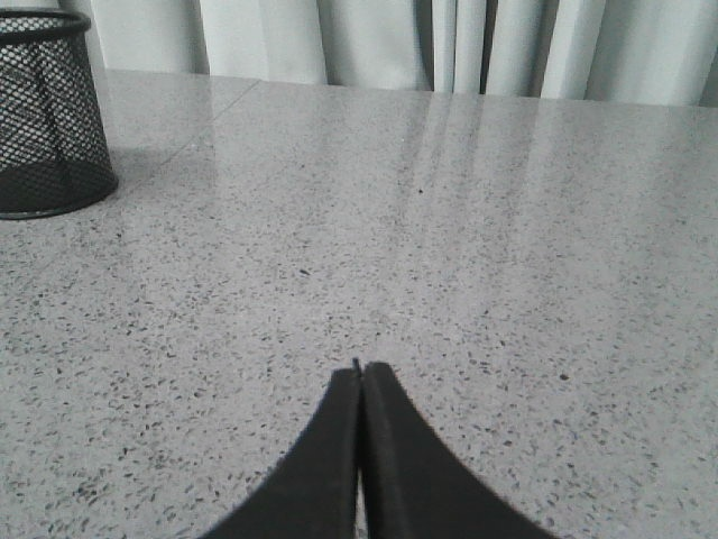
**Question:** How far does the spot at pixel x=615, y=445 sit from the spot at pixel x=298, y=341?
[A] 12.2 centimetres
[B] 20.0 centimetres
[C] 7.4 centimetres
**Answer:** [A]

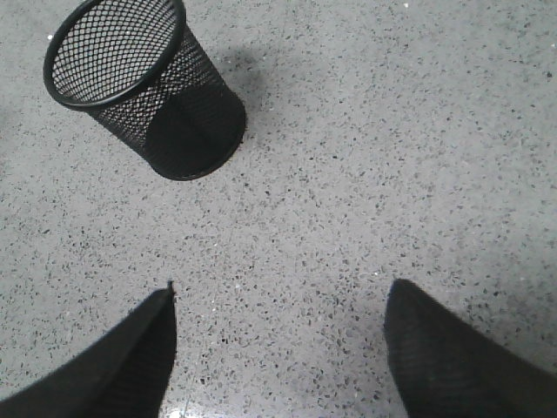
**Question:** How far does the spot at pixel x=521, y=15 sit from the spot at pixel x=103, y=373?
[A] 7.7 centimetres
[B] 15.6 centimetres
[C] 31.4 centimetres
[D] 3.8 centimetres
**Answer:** [C]

